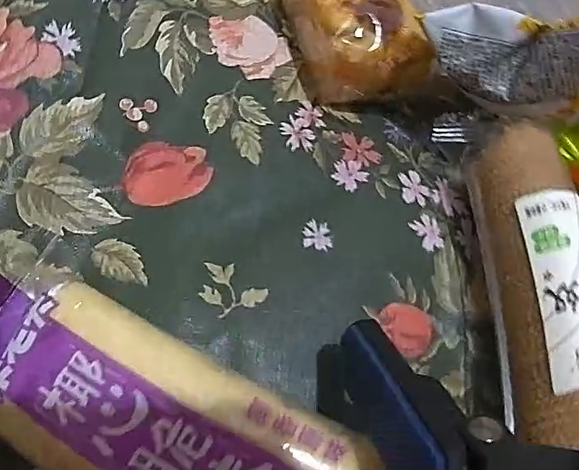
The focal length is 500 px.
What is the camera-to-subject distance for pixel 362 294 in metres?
0.145

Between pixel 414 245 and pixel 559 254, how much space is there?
0.159ft

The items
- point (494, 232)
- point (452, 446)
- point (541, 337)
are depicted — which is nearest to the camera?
point (452, 446)

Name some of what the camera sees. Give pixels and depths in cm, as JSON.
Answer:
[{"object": "yellow wrapped cake", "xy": [350, 17], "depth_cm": 16.5}, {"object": "brown cylinder pack", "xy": [544, 283], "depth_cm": 12.8}, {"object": "floral bedspread", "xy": [2, 122], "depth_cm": 13.1}, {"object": "long purple-labelled biscuit pack", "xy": [164, 437], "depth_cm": 9.0}]

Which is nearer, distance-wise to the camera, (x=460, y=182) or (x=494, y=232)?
(x=494, y=232)

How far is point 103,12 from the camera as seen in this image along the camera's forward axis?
15.8cm

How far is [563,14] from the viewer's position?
16.5cm

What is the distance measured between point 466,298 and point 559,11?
11.8 centimetres

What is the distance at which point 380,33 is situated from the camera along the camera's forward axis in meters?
0.167

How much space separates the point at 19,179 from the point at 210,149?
0.201 feet

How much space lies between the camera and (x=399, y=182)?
0.561 ft

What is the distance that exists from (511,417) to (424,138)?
108mm

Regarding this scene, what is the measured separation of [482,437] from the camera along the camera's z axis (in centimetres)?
7.9

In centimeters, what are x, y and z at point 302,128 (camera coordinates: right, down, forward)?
(0.5, -3.7, 17.3)

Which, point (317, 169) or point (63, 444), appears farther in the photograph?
point (317, 169)

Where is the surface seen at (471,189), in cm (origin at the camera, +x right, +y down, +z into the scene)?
(6.2, -1.4, 16.0)

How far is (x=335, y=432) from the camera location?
9.5 centimetres

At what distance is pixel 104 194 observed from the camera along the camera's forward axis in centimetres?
13.9
